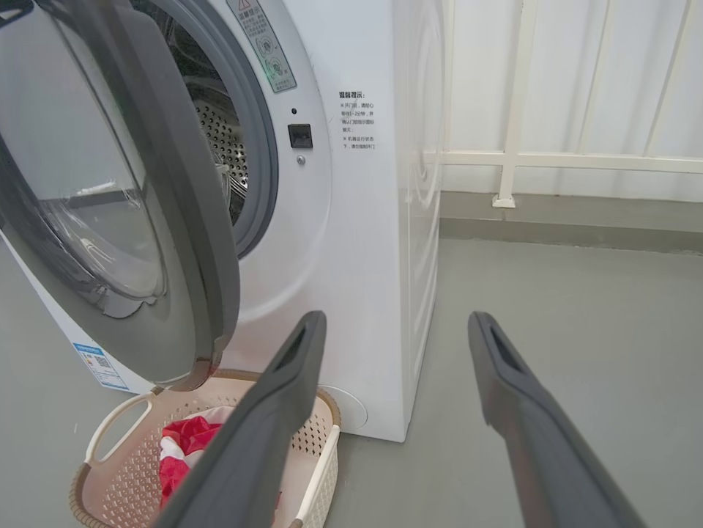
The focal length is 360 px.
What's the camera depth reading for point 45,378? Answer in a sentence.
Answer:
In camera coordinates, point 45,378 has a depth of 82.0 centimetres.
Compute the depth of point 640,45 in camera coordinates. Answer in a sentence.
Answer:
The camera's distance to point 640,45 comes out to 99.1 centimetres.
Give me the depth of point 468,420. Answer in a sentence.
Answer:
Point 468,420 has a depth from the camera of 60.1 centimetres.
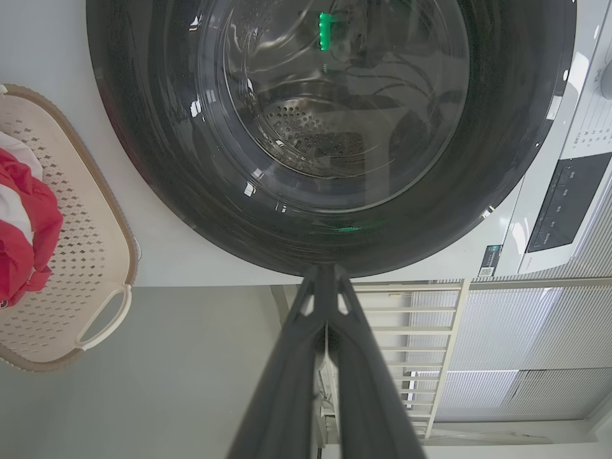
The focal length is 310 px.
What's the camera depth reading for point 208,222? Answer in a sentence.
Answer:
In camera coordinates, point 208,222 has a depth of 43.6 centimetres.
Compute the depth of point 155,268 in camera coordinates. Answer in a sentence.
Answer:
The camera's distance to point 155,268 comes out to 50.3 centimetres.
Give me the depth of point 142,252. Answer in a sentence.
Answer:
Point 142,252 has a depth from the camera of 49.1 centimetres.
